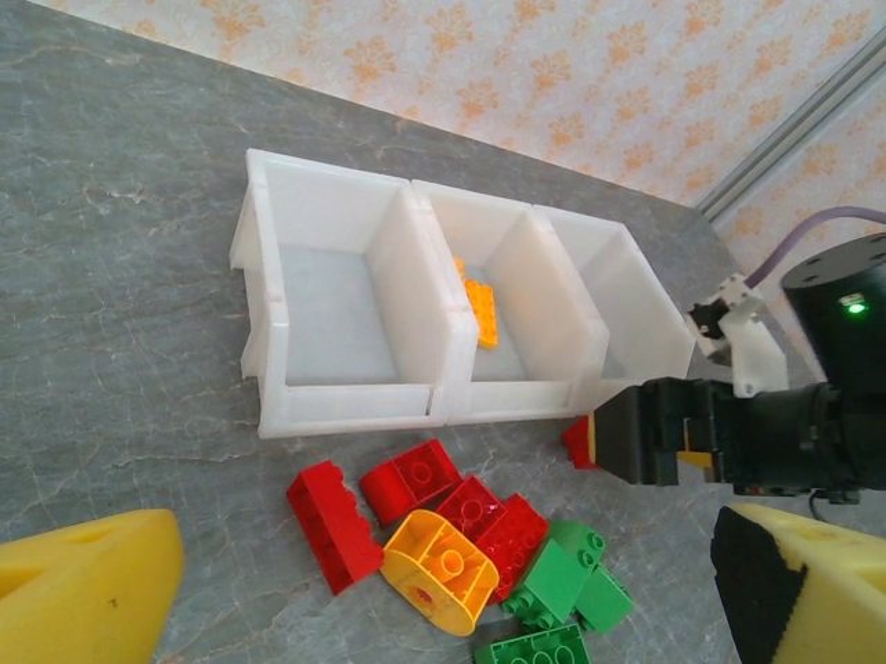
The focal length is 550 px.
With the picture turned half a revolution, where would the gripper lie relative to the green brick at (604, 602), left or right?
right
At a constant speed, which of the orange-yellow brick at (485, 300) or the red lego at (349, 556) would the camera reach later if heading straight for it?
the orange-yellow brick
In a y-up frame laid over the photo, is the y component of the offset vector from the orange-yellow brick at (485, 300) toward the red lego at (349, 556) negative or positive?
negative
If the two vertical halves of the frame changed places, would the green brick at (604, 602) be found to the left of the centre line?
yes
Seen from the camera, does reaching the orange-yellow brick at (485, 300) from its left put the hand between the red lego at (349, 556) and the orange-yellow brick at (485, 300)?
yes
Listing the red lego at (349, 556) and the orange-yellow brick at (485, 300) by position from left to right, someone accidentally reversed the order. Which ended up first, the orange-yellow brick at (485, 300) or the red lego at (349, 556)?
the orange-yellow brick
